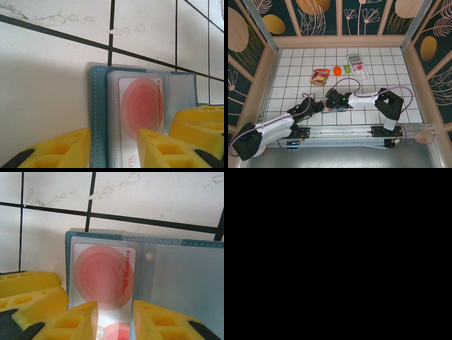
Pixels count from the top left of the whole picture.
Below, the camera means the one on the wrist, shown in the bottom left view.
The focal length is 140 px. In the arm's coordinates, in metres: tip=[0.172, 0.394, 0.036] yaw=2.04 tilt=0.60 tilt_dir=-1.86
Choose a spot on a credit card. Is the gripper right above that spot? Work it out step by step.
Credit card: pixel (101, 277)
Where the gripper would land: (122, 301)
Gap right in the picture: about -0.018 m
Gap up in the picture: about 0.018 m
Picture right, in the arm's axes = (cos(yaw), sin(yaw)) = (cos(2.04), sin(2.04)) = (-0.452, 0.892)
Picture up, in the arm's axes = (-sin(yaw), cos(yaw)) = (-0.892, -0.452)
Move = gap right * picture right + gap up * picture up = -0.018 * (-0.452, 0.892) + 0.018 * (-0.892, -0.452) = (-0.008, -0.024) m
Goal = tip + move = (0.172, 0.394) + (-0.008, -0.024) = (0.164, 0.370) m
Length of the move = sqrt((-0.008)^2 + (-0.024)^2) = 0.025 m
Lined up (within 0.02 m)? 0.025 >= 0.02, so no
